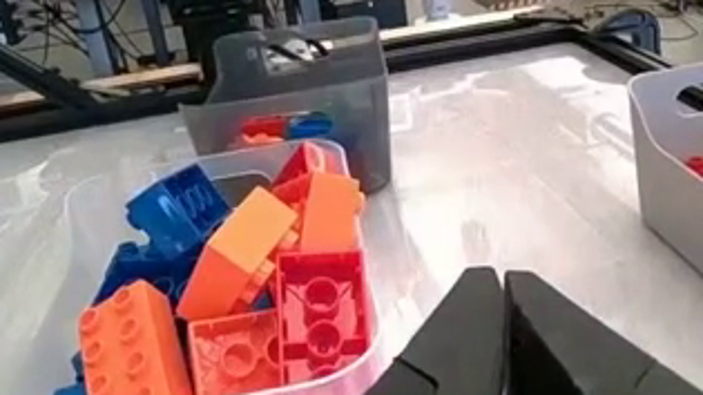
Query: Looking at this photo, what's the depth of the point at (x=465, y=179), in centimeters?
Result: 48.9 centimeters
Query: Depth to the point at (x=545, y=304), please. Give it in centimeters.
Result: 8.8 centimeters
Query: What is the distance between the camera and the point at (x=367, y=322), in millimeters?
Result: 251 millimeters
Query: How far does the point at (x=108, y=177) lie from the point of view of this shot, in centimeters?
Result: 60.5 centimeters
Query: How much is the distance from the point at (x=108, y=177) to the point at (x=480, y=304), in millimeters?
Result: 558 millimeters
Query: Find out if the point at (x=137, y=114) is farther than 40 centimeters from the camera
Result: yes
